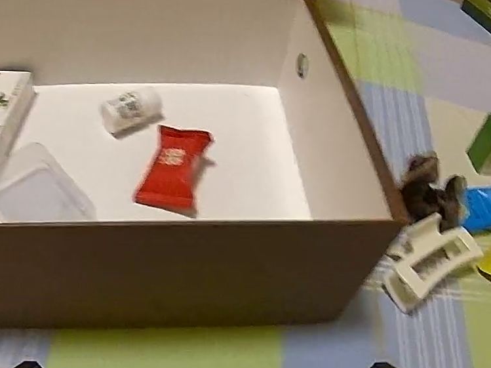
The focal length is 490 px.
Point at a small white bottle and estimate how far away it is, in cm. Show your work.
Location: (136, 108)
Opposite edges: (103, 121), (160, 98)
Apparent size = √((160 - 103)² + (121 - 98)²) = 61 px
Real size ≈ 5.1 cm
Depth = focal length × real size / apparent size = 490 × 5.1 / 61 = 41.0 cm
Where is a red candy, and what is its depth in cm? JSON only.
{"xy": [169, 179], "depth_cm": 35.4}
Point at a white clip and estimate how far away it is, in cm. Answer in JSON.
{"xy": [423, 256], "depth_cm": 32.9}
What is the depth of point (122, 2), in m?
0.357
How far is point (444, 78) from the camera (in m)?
0.502
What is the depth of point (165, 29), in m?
0.385
